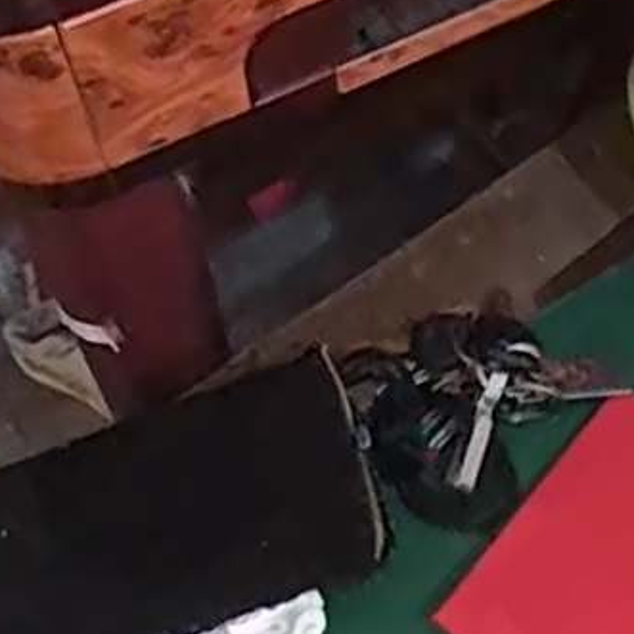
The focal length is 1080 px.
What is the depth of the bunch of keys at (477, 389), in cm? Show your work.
Edges: (531, 329), (383, 483)
Real span ≈ 9.4 cm
Span in pixels = √((531 − 383)² + (483 − 329)²) = 214 px
Distance = focal length × real span ÷ span in pixels = 1080 × 9.4 ÷ 214 = 47.4 cm
